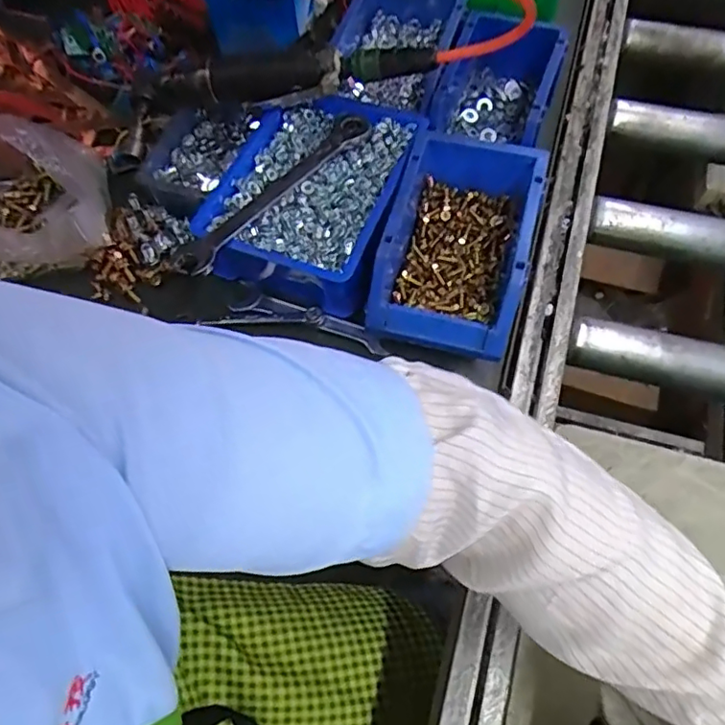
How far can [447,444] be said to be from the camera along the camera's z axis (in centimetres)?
24.3

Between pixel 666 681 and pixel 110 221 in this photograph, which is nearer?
pixel 666 681

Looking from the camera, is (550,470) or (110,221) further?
(110,221)

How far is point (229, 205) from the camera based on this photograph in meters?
0.49

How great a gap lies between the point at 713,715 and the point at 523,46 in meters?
0.59

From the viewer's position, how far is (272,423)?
208 mm

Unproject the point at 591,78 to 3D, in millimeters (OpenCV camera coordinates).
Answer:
(253, -314, 641)

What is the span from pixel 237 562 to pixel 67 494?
0.08 meters

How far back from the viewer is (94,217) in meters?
0.49

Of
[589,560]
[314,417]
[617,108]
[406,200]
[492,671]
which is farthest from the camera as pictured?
[617,108]

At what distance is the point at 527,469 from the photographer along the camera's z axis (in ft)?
0.80

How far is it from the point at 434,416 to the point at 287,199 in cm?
31.3

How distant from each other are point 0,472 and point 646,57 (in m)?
0.81

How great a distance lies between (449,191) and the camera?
1.713 ft

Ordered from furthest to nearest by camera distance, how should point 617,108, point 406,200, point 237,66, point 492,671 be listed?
point 617,108 → point 237,66 → point 406,200 → point 492,671

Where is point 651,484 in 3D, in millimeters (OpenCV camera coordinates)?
(222, 94, 445)

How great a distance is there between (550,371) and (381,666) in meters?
0.30

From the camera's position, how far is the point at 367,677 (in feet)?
1.69

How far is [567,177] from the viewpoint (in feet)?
1.92

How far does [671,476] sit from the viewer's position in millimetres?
447

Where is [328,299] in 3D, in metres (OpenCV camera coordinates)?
(-0.029, -0.054, 0.502)

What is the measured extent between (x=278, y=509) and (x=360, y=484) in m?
0.03

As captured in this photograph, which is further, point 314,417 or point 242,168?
point 242,168
